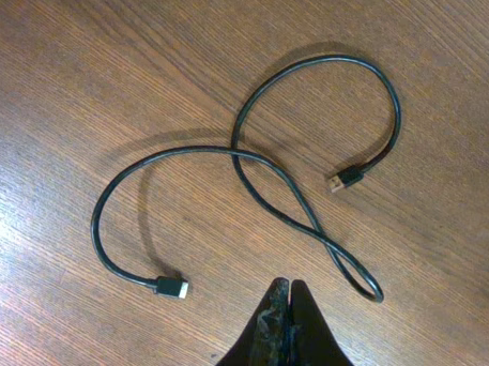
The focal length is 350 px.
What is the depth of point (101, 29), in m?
0.277
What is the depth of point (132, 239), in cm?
28.9
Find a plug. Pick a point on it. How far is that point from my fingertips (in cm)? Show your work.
Where the fingertips would meet: at (292, 297), depth ≈ 9.5 cm
Plug: at (172, 287), depth ≈ 28.6 cm
Ahead = object depth - fingertip depth = 28.6 - 9.5 = 19.1 cm
Right of the fingertips ≈ -10.1 cm
Down from the fingertips ≈ 6.0 cm
Distance = √(ahead² + right² + down²) = √(19.1² + (-10.1)² + 6.0²) = 22.4 cm
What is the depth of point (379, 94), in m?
0.314
